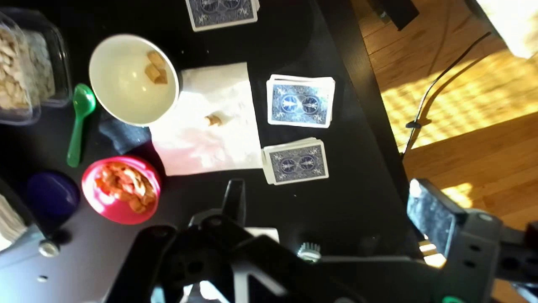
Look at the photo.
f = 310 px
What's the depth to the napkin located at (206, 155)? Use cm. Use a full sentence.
The napkin located at (206, 155) has a depth from the camera of 49.5 centimeters.
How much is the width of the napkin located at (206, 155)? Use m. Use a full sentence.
Edge to edge, the napkin located at (206, 155) spans 0.165 meters.
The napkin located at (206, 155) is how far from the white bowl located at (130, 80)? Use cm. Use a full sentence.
Going straight from the white bowl located at (130, 80) to the napkin located at (206, 155) covers 15.4 centimeters.
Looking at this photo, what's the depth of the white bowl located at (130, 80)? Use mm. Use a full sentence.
Along the camera's viewing axis, the white bowl located at (130, 80) is 437 millimeters out.
